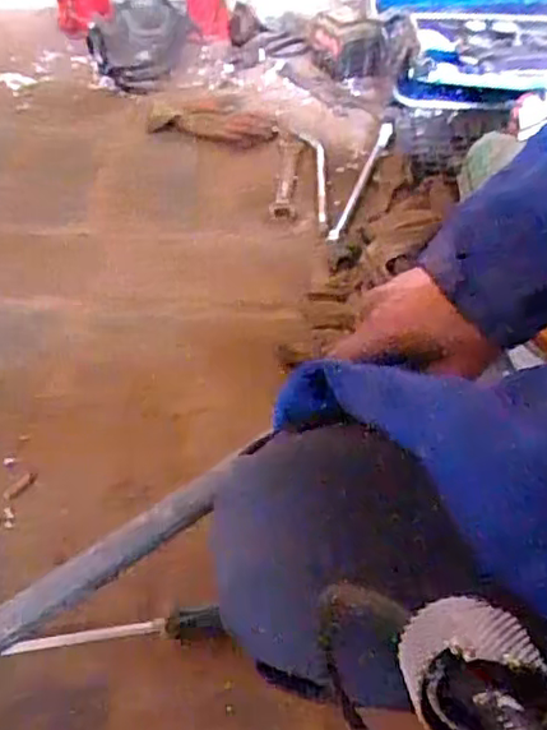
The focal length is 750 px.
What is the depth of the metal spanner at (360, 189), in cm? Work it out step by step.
Endpoints: (391, 121), (331, 243)
Actual size ≈ 21.9 cm
Size in the image = √((391 − 331)² + (243 − 121)²) = 136 px
Distance = focal length × actual size / size in the image = 750 × 21.9 / 136 = 120.8 cm
